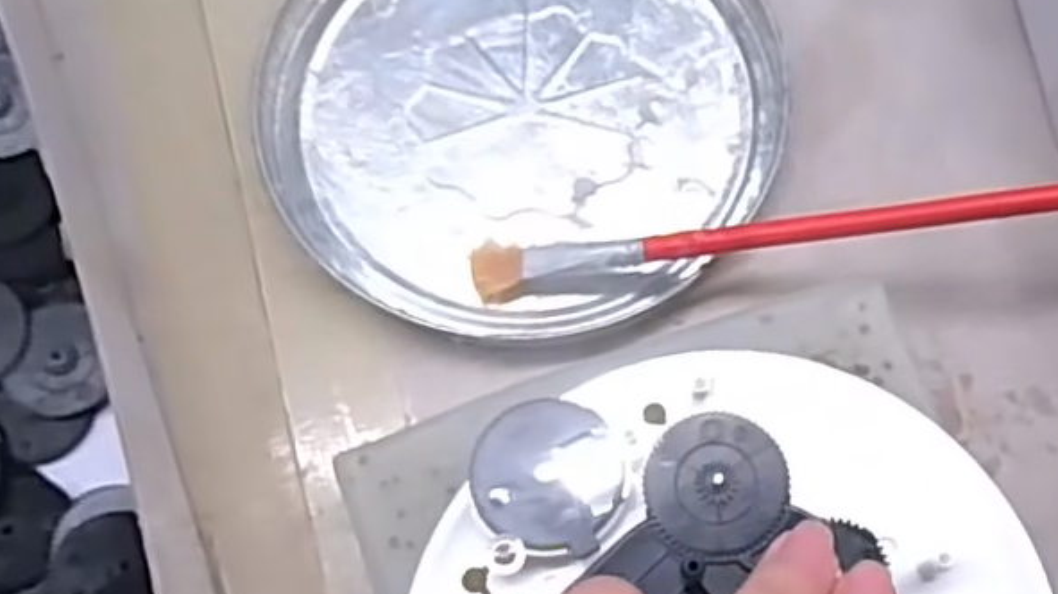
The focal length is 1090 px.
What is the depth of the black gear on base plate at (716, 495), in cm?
20.5
